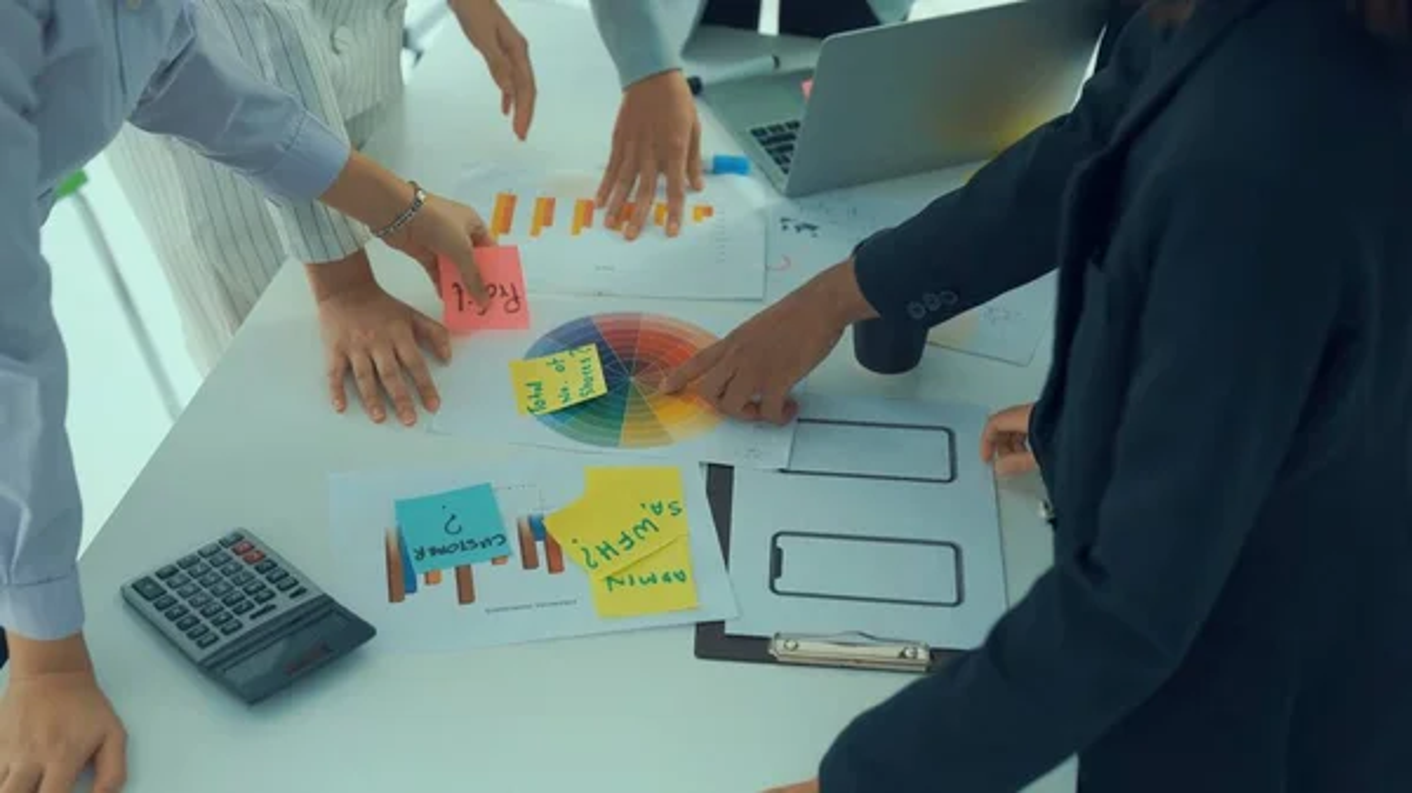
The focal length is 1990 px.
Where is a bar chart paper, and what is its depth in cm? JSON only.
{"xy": [603, 245], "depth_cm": 171.9}
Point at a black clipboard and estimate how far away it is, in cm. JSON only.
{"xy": [784, 643], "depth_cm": 134.1}
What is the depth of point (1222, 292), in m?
1.010
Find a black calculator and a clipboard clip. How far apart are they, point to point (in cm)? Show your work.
Black calculator: at (245, 615), depth ~ 134.1 cm
Clipboard clip: at (850, 652), depth ~ 133.4 cm
Offset in the image plane ~ 40.7 cm
Depth offset = 134.1 - 133.4 = 0.7 cm
Straight-line distance = sqrt(offset in the image plane**2 + depth offset**2) = sqrt(40.7**2 + 0.7**2) = 40.7 cm
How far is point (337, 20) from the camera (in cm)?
174.5
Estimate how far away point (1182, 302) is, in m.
1.021
